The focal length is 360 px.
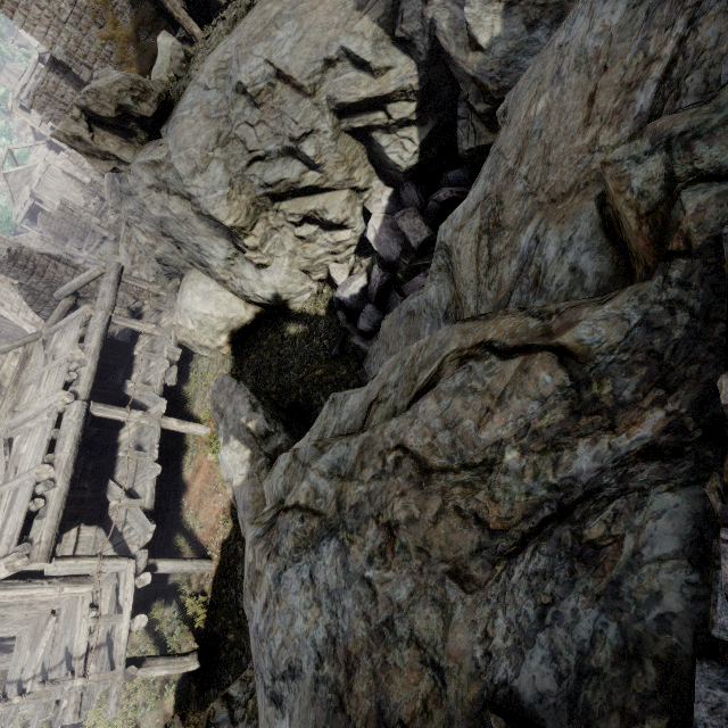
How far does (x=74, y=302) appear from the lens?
15.6 metres

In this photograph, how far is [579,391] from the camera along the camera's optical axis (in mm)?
1691

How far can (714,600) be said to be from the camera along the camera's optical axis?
105cm

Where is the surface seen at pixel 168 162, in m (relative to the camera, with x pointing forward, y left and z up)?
(10.65, 5.71, 5.91)

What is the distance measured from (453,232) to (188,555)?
44.8 feet

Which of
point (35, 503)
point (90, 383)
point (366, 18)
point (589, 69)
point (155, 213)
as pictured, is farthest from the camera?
point (155, 213)

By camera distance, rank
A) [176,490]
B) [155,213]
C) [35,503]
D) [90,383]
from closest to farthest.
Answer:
[35,503] < [90,383] < [155,213] < [176,490]

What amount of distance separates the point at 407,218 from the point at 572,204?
6332mm

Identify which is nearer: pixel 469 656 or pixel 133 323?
pixel 469 656

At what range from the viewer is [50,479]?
985 centimetres

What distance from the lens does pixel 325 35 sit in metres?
8.19

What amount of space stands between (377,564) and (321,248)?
1041cm

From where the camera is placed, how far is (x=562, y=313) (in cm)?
200

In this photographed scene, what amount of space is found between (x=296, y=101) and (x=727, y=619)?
10857mm

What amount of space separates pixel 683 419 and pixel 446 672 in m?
1.47

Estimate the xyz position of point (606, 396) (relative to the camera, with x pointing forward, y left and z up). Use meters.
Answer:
(1.63, -1.08, -0.14)

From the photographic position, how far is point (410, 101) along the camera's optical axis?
822 cm

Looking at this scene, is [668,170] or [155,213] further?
[155,213]

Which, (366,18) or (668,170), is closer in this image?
(668,170)

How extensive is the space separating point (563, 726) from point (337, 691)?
109cm

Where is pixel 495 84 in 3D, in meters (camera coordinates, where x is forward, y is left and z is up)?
(6.33, -2.29, 4.86)

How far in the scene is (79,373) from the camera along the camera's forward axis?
12.0 meters

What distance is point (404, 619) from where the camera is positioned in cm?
180
